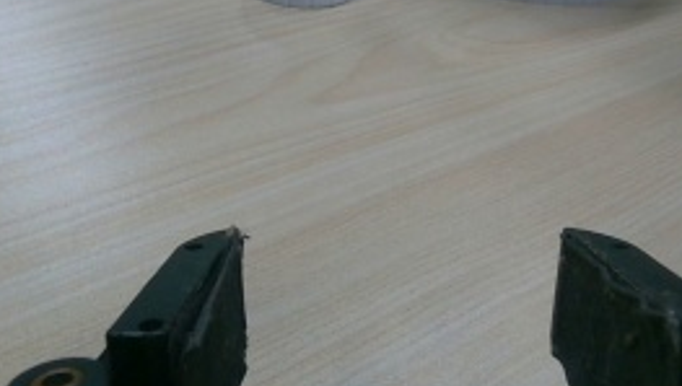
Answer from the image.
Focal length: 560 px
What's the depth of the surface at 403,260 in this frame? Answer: The camera is 15.9 cm from the surface at 403,260.
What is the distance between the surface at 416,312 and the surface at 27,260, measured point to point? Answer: Best guess: 10.5 cm.
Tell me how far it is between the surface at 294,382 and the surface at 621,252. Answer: They're about 7.8 cm apart.
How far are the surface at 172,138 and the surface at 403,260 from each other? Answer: About 9.0 cm apart.
